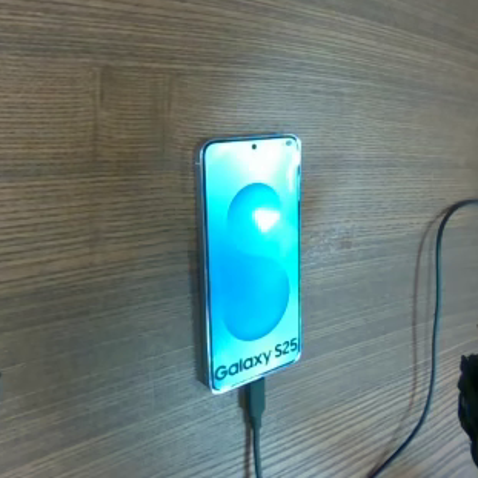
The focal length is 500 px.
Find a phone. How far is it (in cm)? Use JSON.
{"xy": [248, 168], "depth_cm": 27.6}
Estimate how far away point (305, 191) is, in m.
0.318
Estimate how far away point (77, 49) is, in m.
0.222
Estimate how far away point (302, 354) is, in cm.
33.7
